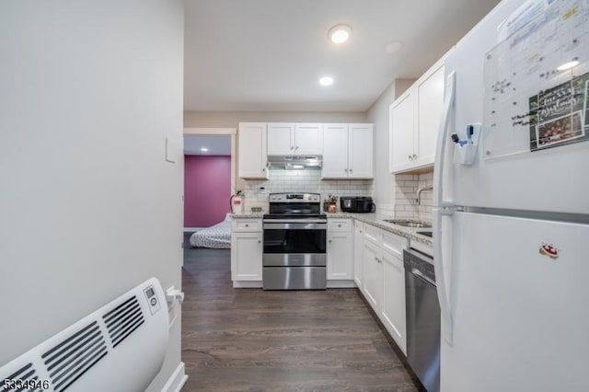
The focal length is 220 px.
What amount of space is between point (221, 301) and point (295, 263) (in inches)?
37.5

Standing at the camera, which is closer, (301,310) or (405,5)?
(405,5)

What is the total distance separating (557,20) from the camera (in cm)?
52

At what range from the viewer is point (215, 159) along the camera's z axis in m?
7.09

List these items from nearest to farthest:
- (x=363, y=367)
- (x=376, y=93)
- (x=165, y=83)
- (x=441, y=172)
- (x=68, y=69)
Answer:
(x=68, y=69) < (x=441, y=172) < (x=165, y=83) < (x=363, y=367) < (x=376, y=93)

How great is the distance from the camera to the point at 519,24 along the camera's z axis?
61 centimetres

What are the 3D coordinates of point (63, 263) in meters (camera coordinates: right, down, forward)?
(-0.70, 0.20, 0.66)

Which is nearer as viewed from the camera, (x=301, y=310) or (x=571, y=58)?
(x=571, y=58)

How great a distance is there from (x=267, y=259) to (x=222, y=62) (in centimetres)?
225

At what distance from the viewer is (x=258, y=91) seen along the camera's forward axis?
2814 mm

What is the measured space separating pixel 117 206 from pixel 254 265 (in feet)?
6.83

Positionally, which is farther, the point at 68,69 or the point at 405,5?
the point at 405,5

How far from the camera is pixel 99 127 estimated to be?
30.7 inches

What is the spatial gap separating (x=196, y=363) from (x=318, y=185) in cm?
255

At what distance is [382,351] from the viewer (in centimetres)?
166

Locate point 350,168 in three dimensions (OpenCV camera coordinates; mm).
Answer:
(802, -391, 3133)

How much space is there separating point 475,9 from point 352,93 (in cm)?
139

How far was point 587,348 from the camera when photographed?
45 cm

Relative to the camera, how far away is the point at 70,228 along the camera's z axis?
680 millimetres

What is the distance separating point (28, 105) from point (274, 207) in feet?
8.94

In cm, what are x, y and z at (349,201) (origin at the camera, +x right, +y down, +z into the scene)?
(78, 7, 312)

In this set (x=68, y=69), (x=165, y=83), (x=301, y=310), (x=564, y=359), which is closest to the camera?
(x=564, y=359)

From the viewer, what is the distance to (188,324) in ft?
6.57
